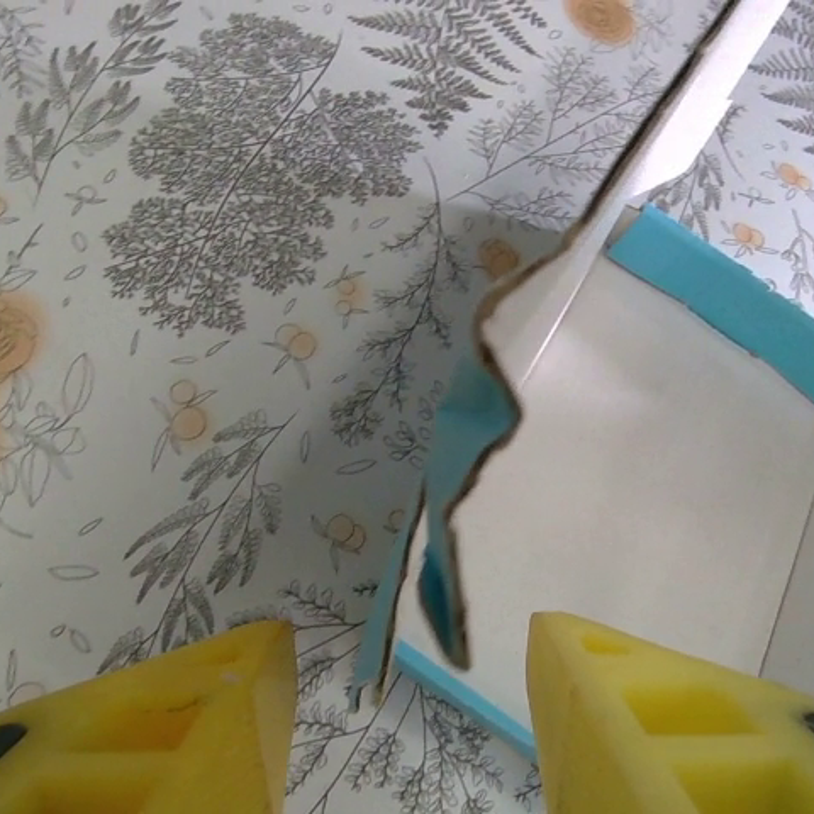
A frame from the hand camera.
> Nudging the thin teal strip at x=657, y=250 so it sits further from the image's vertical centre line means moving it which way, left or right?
right
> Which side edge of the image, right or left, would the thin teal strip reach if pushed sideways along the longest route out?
left
